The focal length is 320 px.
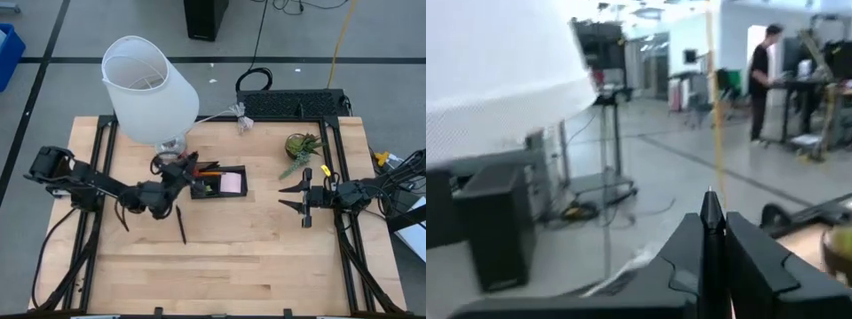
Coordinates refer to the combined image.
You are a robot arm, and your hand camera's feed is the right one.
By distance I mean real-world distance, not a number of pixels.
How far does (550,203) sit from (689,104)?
3.066 m

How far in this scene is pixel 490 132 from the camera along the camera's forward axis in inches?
4.53

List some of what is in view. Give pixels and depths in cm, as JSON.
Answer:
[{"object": "pen", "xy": [712, 206], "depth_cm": 10.3}]

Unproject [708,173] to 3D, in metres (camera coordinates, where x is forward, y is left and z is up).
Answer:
(3.555, -0.785, -0.151)

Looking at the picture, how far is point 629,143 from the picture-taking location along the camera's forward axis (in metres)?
4.992

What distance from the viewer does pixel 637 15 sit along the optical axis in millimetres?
4709

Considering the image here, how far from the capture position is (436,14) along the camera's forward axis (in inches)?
4.37

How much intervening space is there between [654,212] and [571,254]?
79.4 centimetres

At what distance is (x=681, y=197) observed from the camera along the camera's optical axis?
2982mm

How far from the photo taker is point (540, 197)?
271.3cm

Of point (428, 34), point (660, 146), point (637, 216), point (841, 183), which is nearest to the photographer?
point (428, 34)

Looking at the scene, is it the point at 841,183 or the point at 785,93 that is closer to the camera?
the point at 841,183

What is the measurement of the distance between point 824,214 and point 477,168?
85.13 inches

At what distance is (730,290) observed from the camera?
88mm

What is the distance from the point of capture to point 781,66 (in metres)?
4.138

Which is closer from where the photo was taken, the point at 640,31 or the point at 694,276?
the point at 694,276

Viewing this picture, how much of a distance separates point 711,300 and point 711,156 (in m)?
4.101

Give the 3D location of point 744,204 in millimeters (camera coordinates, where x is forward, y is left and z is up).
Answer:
(2662, -893, -387)
